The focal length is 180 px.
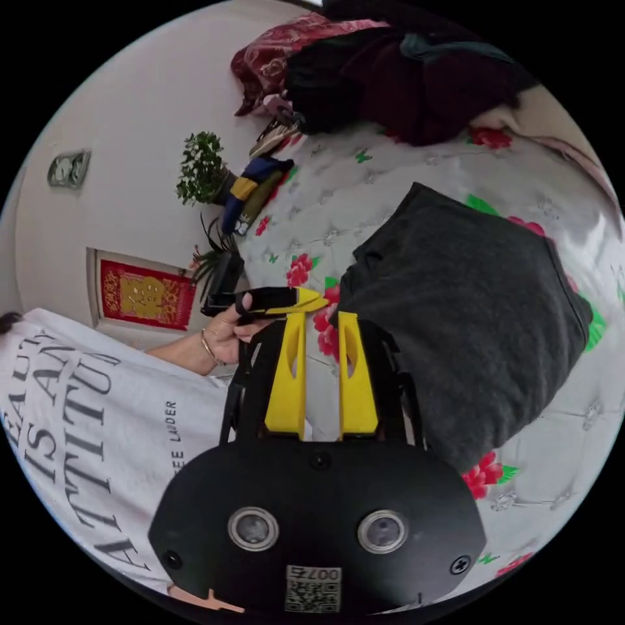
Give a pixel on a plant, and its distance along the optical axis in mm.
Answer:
(202, 169), 748 mm

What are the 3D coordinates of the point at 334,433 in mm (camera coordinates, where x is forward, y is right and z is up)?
(271, 35, -192)

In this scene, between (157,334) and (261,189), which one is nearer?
(261,189)

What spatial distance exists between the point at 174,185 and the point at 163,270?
90.8 centimetres

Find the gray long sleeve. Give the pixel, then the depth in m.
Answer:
[469, 312], 0.165 m

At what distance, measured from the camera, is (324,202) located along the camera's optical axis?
1.344 feet

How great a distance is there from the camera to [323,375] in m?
0.309

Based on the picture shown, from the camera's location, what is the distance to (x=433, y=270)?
7.96 inches

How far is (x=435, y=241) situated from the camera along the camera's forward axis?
202 mm

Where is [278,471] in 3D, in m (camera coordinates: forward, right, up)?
(0.041, -0.010, -0.043)

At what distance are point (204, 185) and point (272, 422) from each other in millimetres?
1272

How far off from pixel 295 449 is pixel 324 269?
352mm

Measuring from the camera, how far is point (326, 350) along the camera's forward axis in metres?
0.316

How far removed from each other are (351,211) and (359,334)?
33.7 cm

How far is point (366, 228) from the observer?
301mm

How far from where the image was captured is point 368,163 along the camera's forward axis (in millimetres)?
324

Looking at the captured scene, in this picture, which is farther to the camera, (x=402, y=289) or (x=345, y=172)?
(x=345, y=172)

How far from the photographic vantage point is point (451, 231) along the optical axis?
187 millimetres

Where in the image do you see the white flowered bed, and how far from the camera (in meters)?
(364, 195), 0.317 meters

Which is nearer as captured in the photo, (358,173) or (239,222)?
(358,173)
